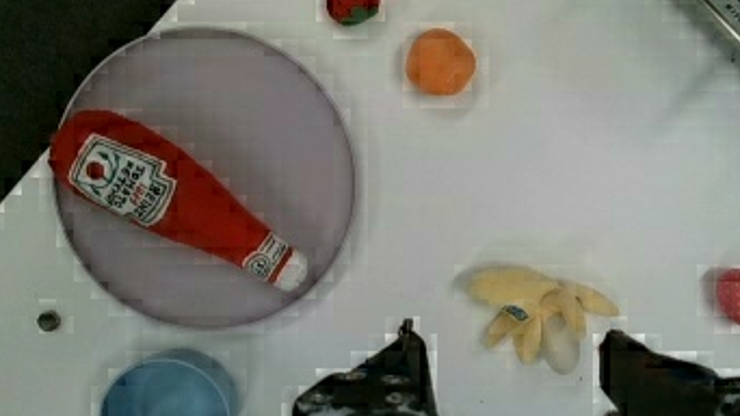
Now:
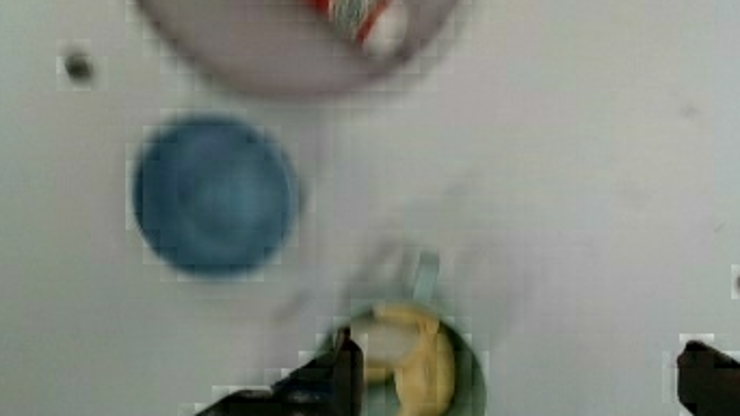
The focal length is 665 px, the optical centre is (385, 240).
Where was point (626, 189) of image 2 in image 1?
out of view
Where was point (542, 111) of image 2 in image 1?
out of view
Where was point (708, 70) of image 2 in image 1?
out of view
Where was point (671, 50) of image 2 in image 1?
out of view
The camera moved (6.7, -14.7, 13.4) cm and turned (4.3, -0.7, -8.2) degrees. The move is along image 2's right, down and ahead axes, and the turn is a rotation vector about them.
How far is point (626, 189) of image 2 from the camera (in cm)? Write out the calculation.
In image 1: out of view, so can't triangulate
Estimated depth ≈ 47.4 cm
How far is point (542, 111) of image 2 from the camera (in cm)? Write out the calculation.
In image 1: out of view, so can't triangulate
Estimated depth ≈ 47.8 cm
